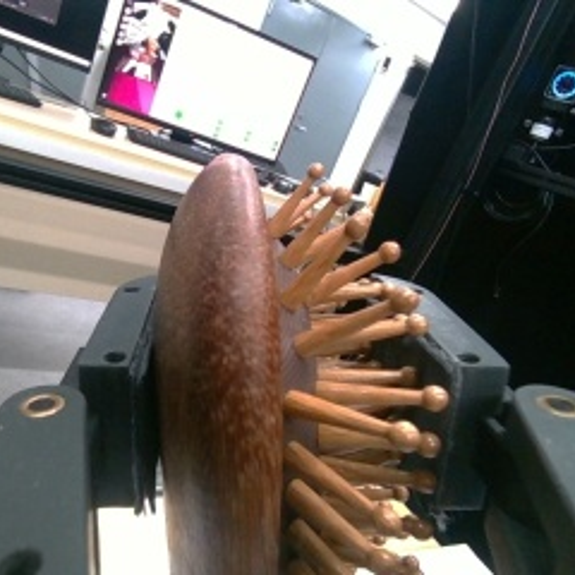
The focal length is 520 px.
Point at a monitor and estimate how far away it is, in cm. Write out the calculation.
Pixel: (202, 77)
Endpoints: (113, 41), (293, 115)
Apparent size = √((293 - 113)² + (115 - 41)²) = 195 px
Real size ≈ 59.9 cm
Depth = focal length · real size / apparent size = 520 · 59.9 / 195 = 159.7 cm
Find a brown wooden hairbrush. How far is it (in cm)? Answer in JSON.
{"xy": [269, 511], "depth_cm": 7.1}
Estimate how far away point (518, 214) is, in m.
1.274
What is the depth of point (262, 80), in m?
1.615
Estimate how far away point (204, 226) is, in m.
0.082
